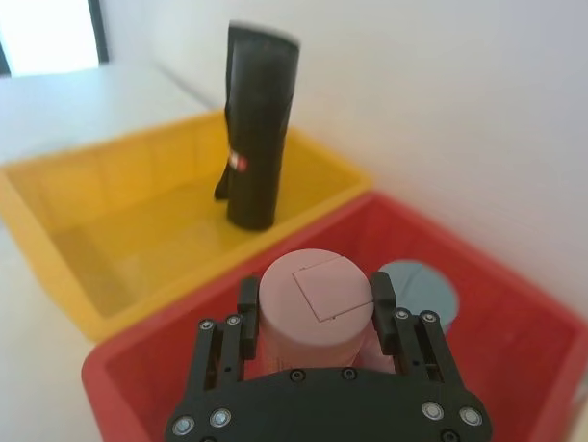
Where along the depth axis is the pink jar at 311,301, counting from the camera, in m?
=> 0.154 m
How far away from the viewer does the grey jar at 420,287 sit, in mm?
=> 202 mm
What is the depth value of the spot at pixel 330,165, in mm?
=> 313 mm
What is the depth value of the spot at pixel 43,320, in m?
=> 0.261 m
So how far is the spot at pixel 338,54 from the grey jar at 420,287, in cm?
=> 22.9 cm
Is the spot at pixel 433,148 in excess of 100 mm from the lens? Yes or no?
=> yes
